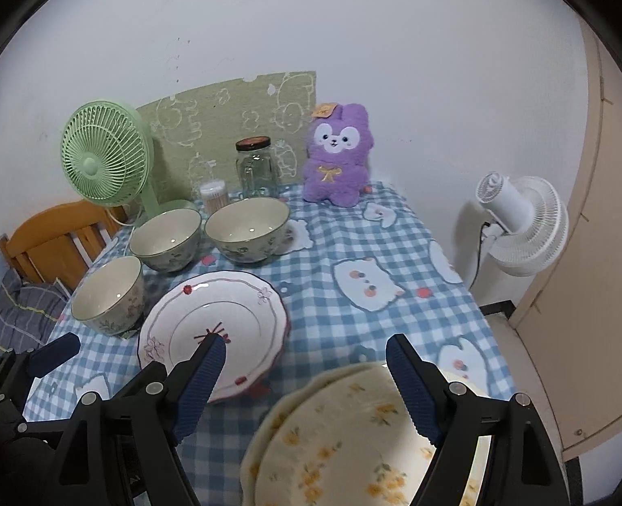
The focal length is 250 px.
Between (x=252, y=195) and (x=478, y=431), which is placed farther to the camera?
(x=252, y=195)

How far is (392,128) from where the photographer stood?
0.522 meters

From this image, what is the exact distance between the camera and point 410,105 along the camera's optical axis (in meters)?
0.485

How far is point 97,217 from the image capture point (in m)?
0.524

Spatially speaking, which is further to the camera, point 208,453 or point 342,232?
point 342,232

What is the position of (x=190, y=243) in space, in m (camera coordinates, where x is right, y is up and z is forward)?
(-0.172, 0.015, 0.328)

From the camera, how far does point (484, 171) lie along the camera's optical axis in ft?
1.921

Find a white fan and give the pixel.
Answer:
(518, 224)

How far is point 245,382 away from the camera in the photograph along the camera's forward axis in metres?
0.192

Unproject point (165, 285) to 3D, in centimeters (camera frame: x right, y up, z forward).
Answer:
(-22.8, -4.7, 34.3)

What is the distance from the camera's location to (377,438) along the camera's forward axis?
15.8cm

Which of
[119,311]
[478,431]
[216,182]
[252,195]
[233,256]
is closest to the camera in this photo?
[478,431]

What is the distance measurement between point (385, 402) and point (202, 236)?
1.353 feet

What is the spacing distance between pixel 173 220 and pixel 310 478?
0.415 m

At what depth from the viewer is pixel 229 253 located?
12.66 inches

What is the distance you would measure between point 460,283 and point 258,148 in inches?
16.48

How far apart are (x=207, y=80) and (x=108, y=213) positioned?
0.436m

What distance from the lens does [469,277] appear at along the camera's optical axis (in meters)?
0.620
